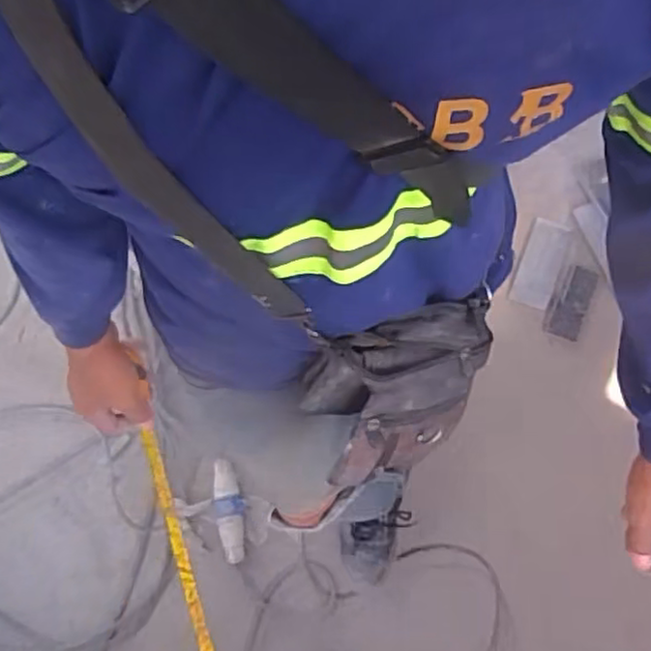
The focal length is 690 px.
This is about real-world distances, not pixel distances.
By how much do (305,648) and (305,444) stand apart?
684 millimetres

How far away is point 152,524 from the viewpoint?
1406mm

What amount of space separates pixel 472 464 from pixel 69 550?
819 millimetres

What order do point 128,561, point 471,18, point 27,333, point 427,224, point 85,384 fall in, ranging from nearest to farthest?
point 471,18, point 427,224, point 85,384, point 128,561, point 27,333

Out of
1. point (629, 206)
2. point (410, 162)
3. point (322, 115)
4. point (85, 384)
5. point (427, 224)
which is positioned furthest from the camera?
point (85, 384)

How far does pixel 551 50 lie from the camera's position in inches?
10.57

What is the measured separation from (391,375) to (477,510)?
92.0 cm

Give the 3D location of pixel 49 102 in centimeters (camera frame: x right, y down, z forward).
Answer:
(-10.6, -8.6, 26.8)

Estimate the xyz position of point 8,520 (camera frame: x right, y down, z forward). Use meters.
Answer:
(-0.640, 0.394, 1.442)

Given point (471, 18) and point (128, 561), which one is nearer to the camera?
point (471, 18)

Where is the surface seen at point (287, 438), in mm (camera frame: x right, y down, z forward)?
(-41, 124, 766)

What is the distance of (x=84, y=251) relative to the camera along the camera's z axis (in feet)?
1.86

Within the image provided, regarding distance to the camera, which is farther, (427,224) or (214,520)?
(214,520)

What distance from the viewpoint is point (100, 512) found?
1407 millimetres

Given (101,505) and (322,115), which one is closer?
(322,115)

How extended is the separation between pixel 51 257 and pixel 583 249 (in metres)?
1.21

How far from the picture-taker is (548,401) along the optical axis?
143.0 centimetres

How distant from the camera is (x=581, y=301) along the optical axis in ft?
4.68

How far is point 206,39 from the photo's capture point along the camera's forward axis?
0.24 meters

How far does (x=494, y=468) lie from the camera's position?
4.576ft

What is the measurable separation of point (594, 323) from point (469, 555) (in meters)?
0.55

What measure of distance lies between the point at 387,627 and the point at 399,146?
1.17m

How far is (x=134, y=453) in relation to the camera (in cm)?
145.2
